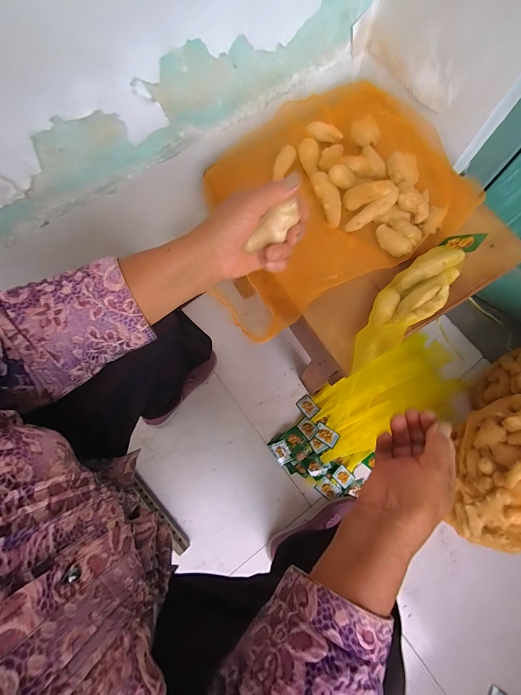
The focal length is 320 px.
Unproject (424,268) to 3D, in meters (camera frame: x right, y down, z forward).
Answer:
(0.219, -0.105, 0.421)

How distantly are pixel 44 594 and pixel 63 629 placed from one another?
0.97 inches

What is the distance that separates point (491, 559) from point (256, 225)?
37.37 inches

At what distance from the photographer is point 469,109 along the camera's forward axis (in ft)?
1.648

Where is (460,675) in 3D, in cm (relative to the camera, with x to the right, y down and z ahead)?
(45.1, 74.0, 71.3)

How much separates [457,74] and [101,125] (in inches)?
21.27

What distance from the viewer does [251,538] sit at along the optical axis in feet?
2.398

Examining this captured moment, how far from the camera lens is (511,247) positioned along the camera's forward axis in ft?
1.587

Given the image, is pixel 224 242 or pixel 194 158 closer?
pixel 224 242

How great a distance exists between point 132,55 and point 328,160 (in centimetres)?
29.6

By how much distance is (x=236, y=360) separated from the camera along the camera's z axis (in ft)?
2.814

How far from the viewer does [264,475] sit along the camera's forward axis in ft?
2.543

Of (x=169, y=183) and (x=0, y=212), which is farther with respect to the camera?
(x=169, y=183)

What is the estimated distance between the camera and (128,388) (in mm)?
400

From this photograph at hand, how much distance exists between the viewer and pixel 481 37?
0.443m

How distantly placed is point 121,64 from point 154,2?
0.083 meters

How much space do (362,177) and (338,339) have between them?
10.37 inches

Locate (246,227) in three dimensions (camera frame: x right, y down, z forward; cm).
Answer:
(-1.3, -11.6, 30.5)

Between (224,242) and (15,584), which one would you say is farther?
(224,242)

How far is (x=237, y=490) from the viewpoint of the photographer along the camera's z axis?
769 mm

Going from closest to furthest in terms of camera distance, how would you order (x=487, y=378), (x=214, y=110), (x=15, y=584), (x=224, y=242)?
(x=15, y=584), (x=224, y=242), (x=214, y=110), (x=487, y=378)

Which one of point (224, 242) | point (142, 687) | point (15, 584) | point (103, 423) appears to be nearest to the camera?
point (15, 584)

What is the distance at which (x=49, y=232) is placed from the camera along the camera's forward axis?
19.88 inches
